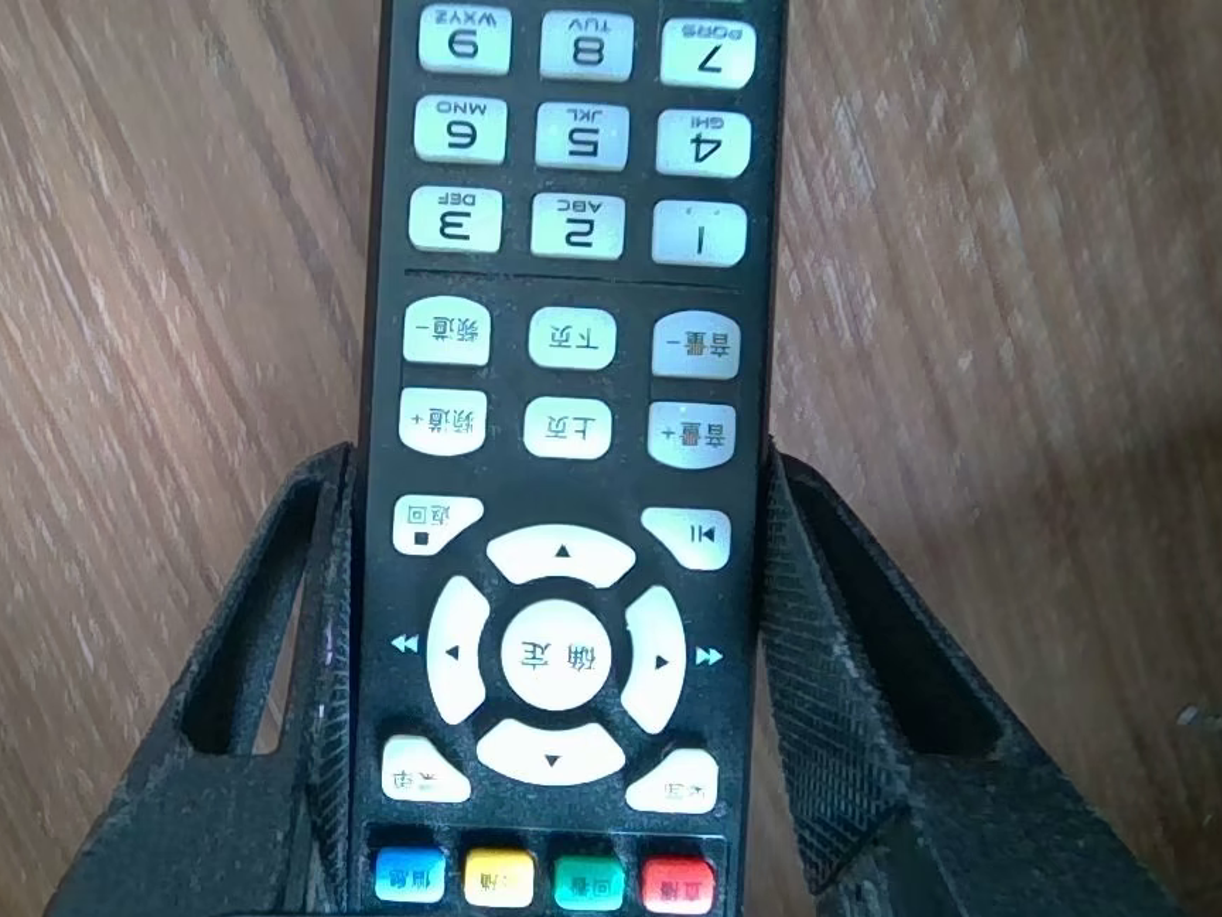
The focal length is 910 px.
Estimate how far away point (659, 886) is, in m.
0.105
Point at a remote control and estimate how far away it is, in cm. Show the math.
Pixel: (563, 355)
Endpoints: (360, 485), (758, 503)
Span in pixels = √((758 − 360)² + (503 − 485)²) = 398 px
Physical span ≈ 4.8 cm
Distance = focal length × physical span / span in pixels = 910 × 4.8 / 398 = 11.0 cm
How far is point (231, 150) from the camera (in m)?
0.138
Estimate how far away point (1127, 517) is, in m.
0.141
